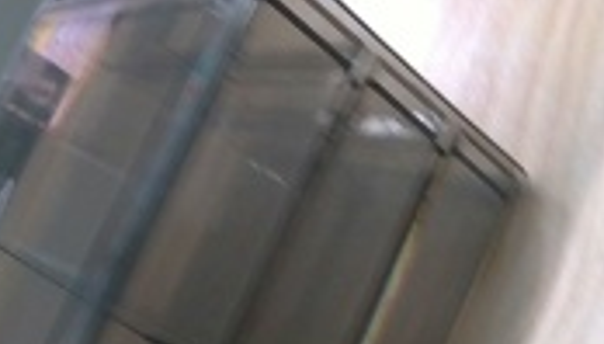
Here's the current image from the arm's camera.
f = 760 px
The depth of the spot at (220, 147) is 6.0 inches.
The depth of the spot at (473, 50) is 9.9 inches.
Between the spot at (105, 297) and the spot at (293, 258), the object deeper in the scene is the spot at (293, 258).
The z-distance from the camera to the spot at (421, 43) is 10.6 inches.
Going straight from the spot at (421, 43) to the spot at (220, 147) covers 5.4 inches.
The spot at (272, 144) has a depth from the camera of 6.3 inches.
